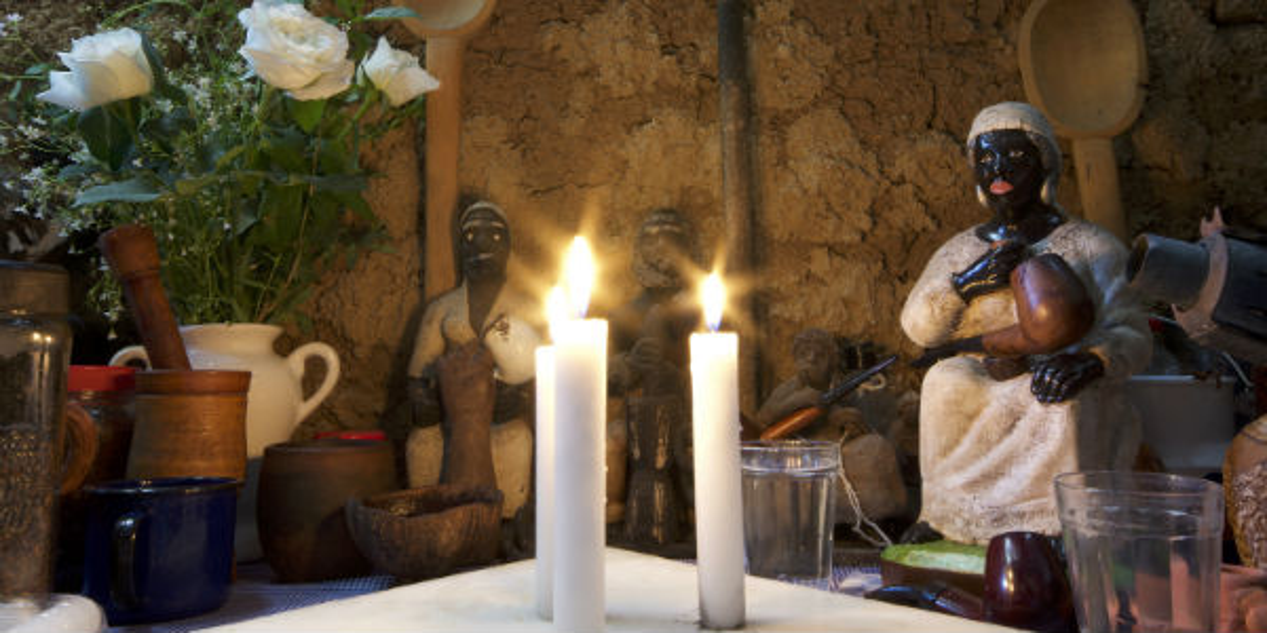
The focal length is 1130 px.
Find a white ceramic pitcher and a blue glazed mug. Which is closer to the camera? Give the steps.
White ceramic pitcher: at (265, 370), depth ≈ 89.4 cm
Blue glazed mug: at (159, 547), depth ≈ 65.2 cm
Depths: 65.2 < 89.4
Closer: blue glazed mug
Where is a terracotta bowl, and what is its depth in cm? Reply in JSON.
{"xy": [427, 528], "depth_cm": 70.9}
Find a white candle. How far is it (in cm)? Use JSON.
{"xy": [545, 452], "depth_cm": 46.8}
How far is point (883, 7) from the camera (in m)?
1.168
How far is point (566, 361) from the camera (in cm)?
42.9
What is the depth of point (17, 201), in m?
1.002
